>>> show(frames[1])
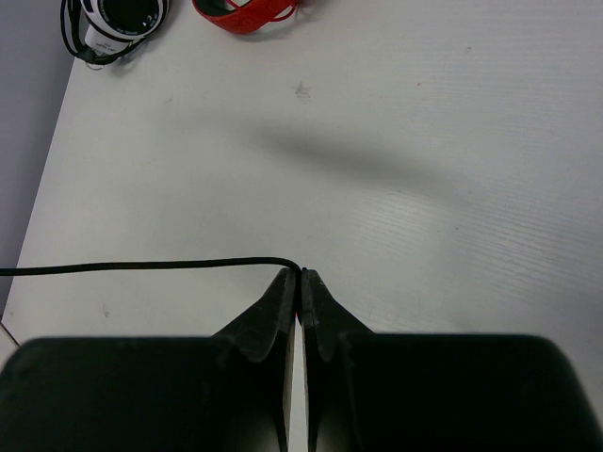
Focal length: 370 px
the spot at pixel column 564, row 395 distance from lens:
3.0 cm.
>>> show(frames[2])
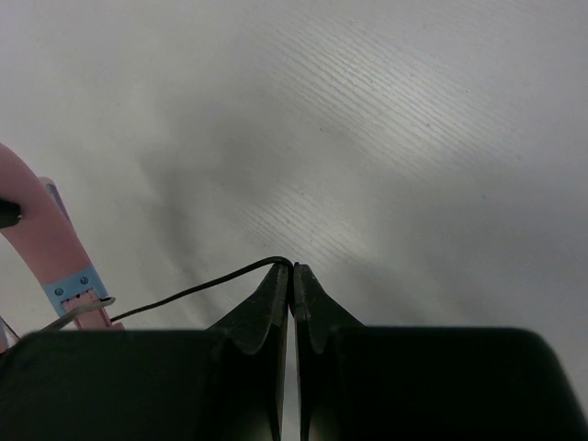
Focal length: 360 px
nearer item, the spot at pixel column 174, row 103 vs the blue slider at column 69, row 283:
The blue slider at column 69, row 283.
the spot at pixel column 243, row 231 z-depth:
25.0 cm.
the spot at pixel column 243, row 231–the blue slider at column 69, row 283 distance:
10.8 cm.
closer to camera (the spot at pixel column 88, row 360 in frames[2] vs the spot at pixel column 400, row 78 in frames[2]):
The spot at pixel column 88, row 360 in frames[2].
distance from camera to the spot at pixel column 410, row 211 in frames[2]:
20.8 cm.
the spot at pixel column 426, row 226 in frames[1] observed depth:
26.2 cm.
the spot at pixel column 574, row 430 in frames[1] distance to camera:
2.8 cm.
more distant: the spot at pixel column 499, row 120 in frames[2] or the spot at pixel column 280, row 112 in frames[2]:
The spot at pixel column 280, row 112 in frames[2].
